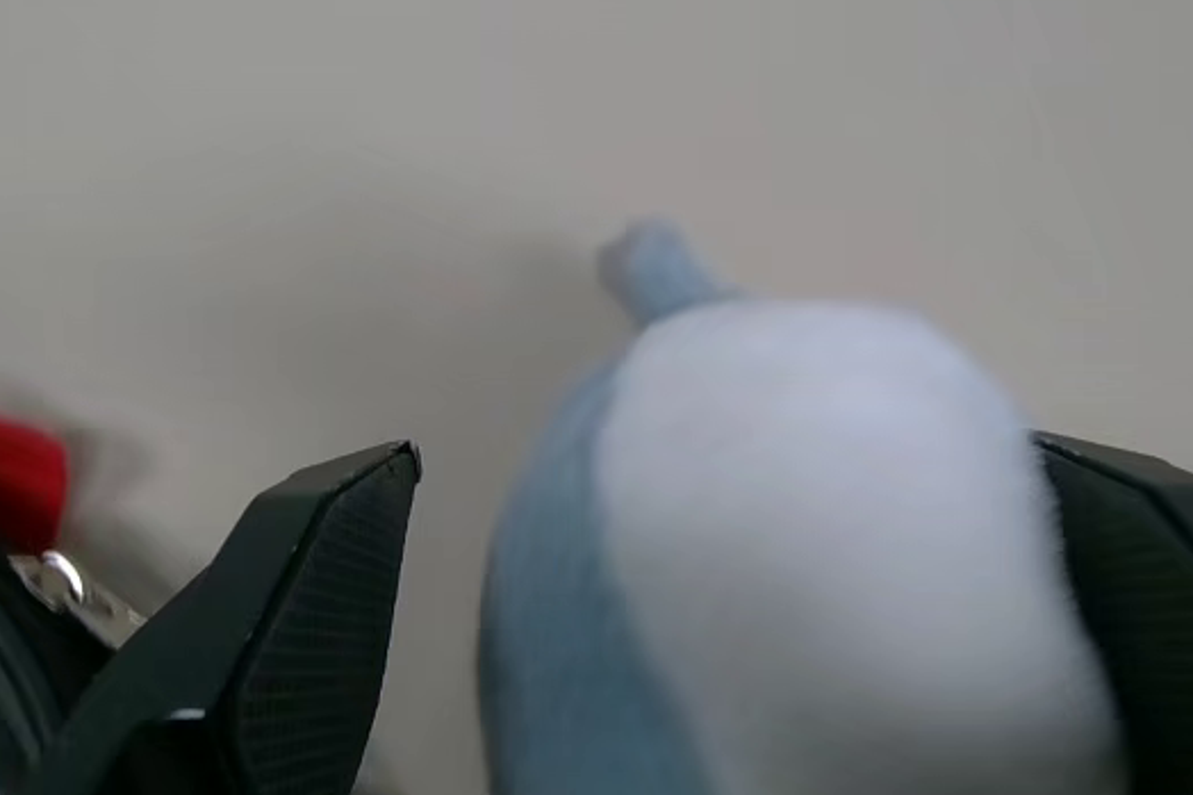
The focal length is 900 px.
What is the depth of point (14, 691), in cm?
11.4
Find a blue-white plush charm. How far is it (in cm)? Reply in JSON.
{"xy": [791, 675], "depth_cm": 7.4}
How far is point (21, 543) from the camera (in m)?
0.129
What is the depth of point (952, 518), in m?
0.080
